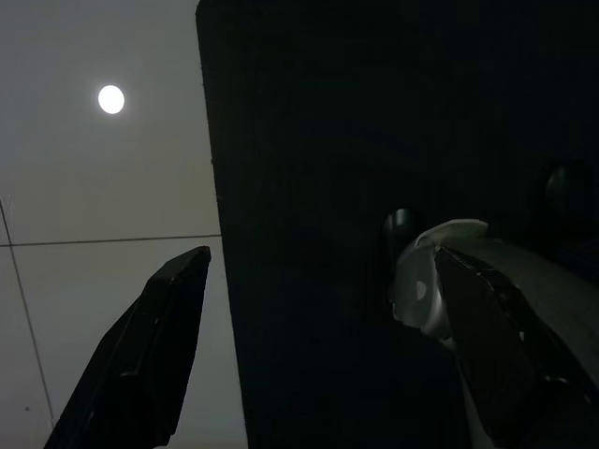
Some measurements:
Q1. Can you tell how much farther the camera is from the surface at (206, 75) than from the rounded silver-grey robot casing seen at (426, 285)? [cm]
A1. 31.5 centimeters

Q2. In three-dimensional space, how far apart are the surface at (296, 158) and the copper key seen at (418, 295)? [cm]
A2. I don't see a copper key.

